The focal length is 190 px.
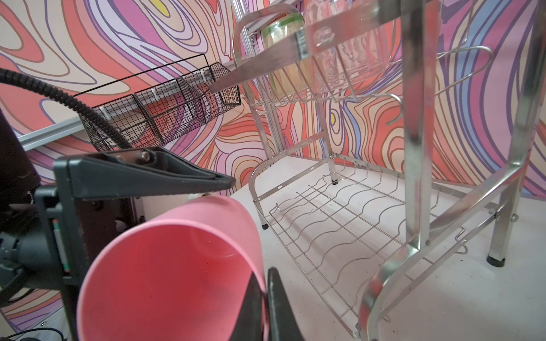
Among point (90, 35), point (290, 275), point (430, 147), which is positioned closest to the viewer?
point (430, 147)

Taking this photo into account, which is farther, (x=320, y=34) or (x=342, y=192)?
(x=342, y=192)

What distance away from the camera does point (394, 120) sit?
44.8cm

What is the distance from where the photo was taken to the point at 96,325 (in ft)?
0.27

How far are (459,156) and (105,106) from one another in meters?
0.82

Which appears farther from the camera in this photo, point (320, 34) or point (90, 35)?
point (90, 35)

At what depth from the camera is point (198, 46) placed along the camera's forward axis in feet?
1.99

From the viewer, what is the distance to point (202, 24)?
60.5 centimetres

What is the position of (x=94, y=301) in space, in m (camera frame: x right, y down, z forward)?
(-0.071, 0.053, 0.081)

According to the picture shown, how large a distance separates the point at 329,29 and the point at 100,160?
0.13 m

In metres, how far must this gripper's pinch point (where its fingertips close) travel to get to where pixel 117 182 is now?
0.09

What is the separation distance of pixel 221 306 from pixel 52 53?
0.63 m

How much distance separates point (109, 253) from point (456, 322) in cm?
36.5

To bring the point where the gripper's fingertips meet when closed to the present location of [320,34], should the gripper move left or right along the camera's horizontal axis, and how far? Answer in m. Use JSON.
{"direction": "right", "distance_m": 0.029}

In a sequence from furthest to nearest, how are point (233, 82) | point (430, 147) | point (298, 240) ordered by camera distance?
1. point (298, 240)
2. point (233, 82)
3. point (430, 147)

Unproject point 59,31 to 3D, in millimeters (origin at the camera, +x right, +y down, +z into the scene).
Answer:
(-457, -296, 430)

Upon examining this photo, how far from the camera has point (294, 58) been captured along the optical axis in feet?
0.32

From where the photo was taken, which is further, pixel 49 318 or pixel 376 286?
pixel 49 318

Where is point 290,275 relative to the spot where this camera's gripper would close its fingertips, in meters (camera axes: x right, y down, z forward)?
(0.055, 0.133, 0.262)

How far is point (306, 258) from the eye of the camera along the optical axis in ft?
1.23

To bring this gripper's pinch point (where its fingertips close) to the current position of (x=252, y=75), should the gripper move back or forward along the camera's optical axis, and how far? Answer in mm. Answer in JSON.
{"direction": "forward", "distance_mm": 54}

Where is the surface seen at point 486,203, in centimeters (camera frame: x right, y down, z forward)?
(22.2, 3.1, 18.8)

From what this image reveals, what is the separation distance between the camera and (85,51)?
459 millimetres

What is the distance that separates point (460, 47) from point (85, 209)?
0.55 m

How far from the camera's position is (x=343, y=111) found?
0.56 m

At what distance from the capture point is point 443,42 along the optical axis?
1.150 feet

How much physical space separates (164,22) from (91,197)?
0.63 metres
